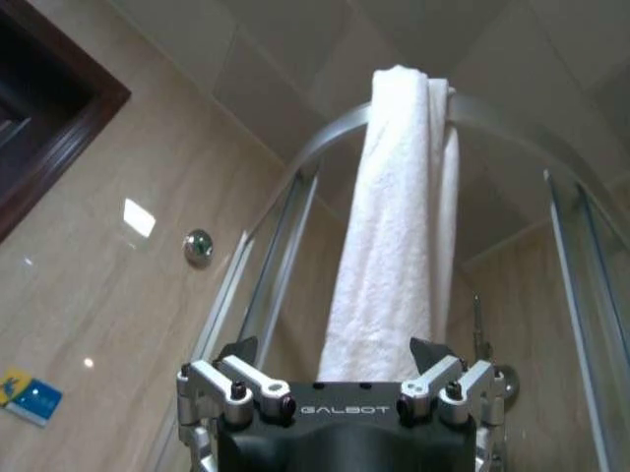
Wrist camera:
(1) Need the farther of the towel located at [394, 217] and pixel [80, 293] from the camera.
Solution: Pixel [80, 293].
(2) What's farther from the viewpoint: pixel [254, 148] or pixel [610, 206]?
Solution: Pixel [254, 148].
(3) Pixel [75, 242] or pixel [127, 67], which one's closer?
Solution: Pixel [75, 242].
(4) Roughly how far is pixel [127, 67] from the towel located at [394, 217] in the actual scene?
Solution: 116.1 centimeters.
